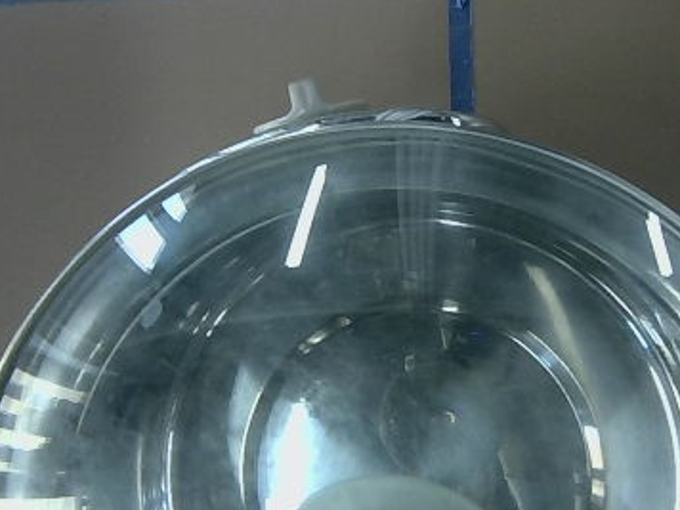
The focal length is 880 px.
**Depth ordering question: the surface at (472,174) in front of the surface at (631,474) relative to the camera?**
Yes

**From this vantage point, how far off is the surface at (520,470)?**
12.5 inches

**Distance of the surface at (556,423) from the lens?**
12.3 inches

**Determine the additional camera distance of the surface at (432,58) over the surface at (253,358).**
2.2 inches

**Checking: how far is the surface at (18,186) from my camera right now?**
15.7 inches

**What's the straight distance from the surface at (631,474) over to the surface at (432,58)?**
7.2 inches

